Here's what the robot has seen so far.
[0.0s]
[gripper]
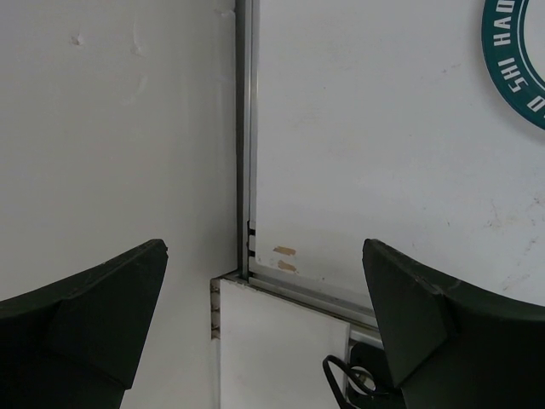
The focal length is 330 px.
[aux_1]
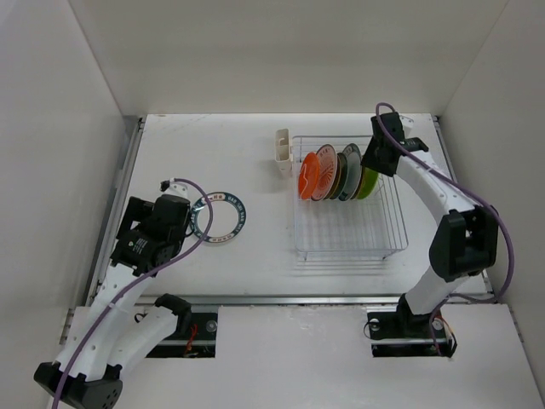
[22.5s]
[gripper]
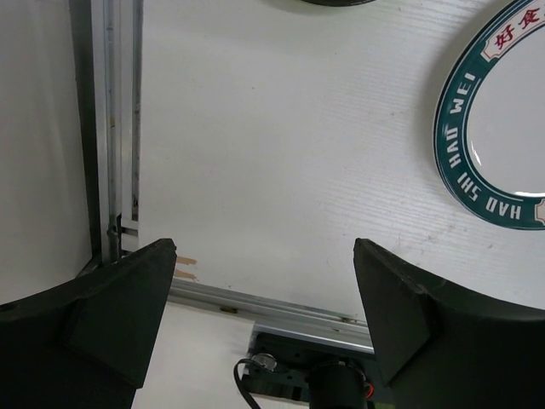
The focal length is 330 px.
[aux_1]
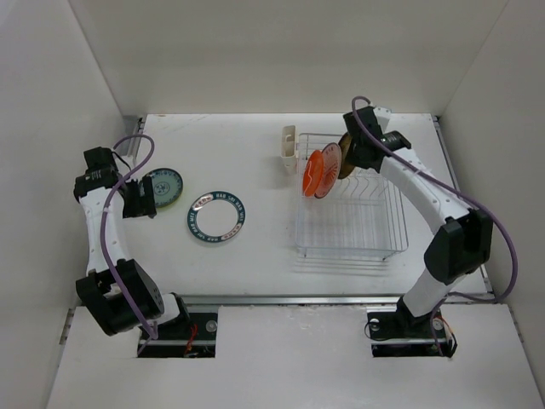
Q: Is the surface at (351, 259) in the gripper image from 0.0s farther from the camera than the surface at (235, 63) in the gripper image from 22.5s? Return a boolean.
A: True
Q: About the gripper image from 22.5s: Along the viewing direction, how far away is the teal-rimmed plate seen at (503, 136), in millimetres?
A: 250
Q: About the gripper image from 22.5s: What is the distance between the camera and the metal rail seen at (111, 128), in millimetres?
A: 304
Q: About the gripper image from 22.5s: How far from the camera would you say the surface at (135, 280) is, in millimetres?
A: 109
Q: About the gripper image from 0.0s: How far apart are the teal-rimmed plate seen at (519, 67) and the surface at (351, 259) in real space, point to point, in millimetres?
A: 207
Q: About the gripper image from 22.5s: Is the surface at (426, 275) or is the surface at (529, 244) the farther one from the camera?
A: surface at (529, 244)
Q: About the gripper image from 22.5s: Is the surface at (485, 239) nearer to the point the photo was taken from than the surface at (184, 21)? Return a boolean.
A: False
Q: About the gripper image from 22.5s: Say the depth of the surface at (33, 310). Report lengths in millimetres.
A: 71
